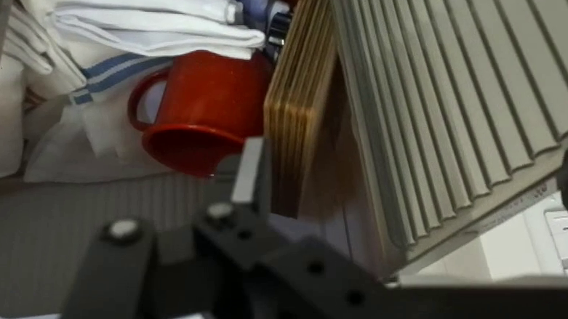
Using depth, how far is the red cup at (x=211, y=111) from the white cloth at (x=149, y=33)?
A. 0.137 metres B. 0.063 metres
B
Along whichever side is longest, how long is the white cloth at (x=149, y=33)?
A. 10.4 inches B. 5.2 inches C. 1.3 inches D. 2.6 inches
B
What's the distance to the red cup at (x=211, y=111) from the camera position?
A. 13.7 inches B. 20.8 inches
A
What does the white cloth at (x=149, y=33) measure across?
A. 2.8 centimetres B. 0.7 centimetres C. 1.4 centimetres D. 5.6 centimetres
A
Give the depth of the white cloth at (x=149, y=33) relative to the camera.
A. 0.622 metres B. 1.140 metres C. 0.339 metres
C
